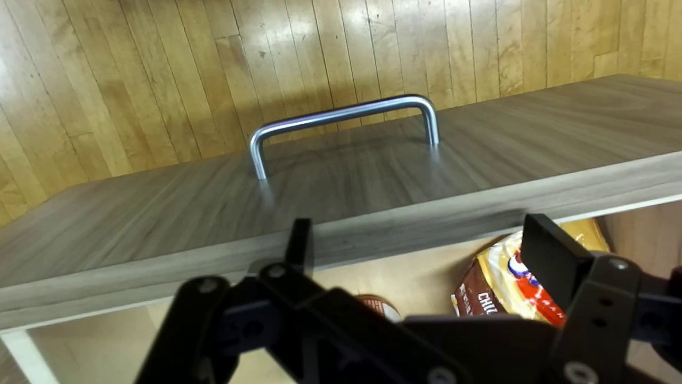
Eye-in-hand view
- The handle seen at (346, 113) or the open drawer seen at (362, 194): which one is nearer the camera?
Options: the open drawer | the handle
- the open drawer
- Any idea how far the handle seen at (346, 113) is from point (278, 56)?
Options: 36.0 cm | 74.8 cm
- 74.8 cm
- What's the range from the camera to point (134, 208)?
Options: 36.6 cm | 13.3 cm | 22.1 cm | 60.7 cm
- 22.1 cm
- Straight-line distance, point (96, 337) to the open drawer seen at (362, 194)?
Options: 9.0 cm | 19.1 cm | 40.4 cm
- 19.1 cm
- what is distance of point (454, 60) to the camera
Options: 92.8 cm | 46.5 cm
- 92.8 cm
